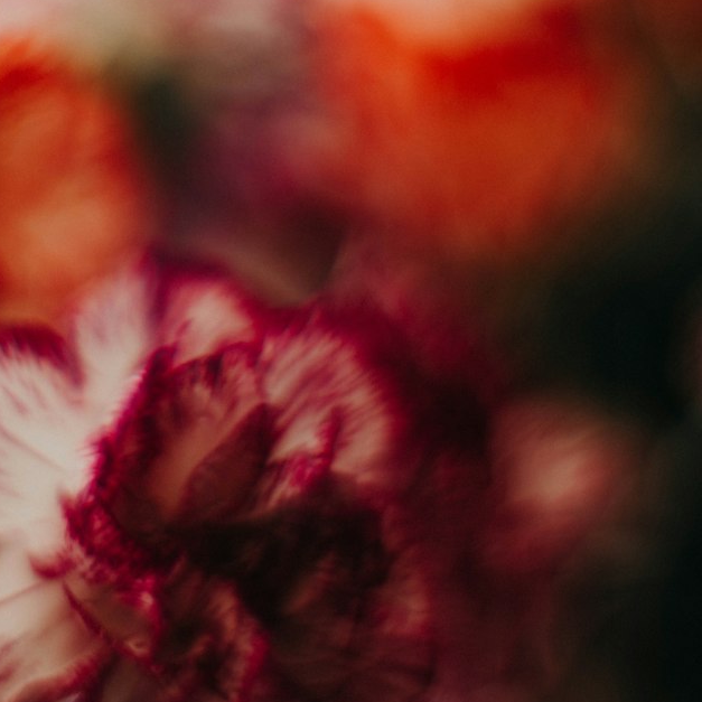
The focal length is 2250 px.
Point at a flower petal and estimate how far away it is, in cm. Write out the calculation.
Pixel: (9, 443)
Edge pixels: (2, 551), (16, 333)
Span in the image = sqrt((16 - 2)^2 + (551 - 333)^2) = 218 px
Real span: about 2.0 cm
Distance = focal length * real span / span in the image = 2250 * 2.0 / 218 = 20.6 cm
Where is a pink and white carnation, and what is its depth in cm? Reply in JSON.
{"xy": [217, 555], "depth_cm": 20.0}
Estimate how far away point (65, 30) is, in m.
0.202
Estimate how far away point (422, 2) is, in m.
0.200
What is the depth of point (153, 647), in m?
0.201
